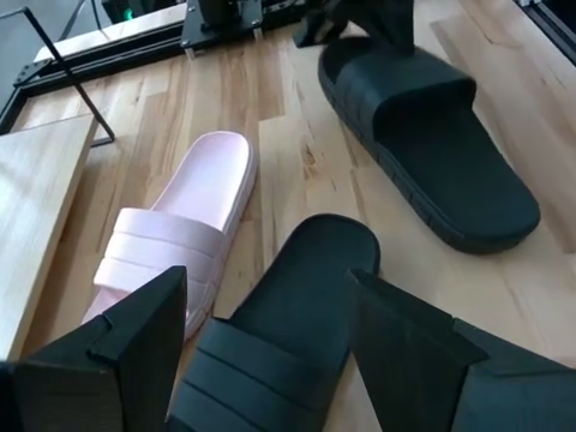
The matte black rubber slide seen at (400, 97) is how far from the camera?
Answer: 13.2 in
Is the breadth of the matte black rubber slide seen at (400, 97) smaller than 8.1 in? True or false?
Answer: true
